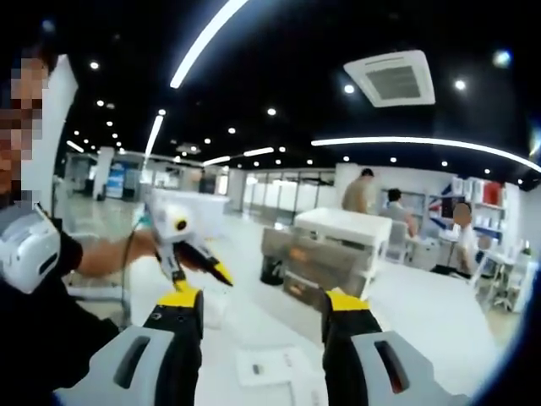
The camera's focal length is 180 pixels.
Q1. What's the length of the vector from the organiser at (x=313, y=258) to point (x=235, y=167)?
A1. about 5.69 m

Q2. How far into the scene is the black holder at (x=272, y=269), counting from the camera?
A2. about 0.54 m

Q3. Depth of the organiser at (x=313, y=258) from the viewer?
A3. about 0.29 m

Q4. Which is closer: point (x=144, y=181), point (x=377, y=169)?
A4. point (x=377, y=169)

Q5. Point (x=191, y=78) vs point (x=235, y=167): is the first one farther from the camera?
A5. nope

